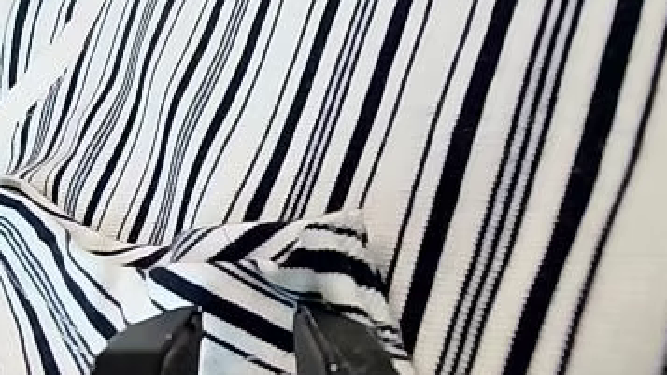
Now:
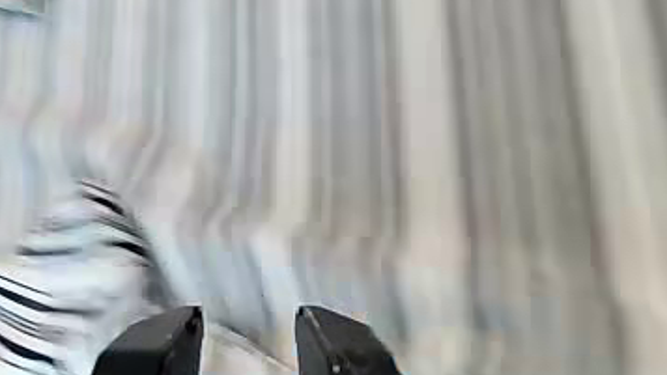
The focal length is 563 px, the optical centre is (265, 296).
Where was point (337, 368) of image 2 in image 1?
on the gripper
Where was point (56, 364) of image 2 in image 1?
out of view
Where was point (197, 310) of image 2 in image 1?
on the gripper
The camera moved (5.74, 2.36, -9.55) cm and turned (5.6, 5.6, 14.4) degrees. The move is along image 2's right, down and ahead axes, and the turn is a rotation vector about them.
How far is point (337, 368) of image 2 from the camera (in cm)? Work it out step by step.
Same point in image 1: it moves with the camera, so can't triangulate
Depth by eye ≈ 7.2 cm
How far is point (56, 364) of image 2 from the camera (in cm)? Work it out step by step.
Same point in image 1: out of view, so can't triangulate
Depth by eye ≈ 17.9 cm
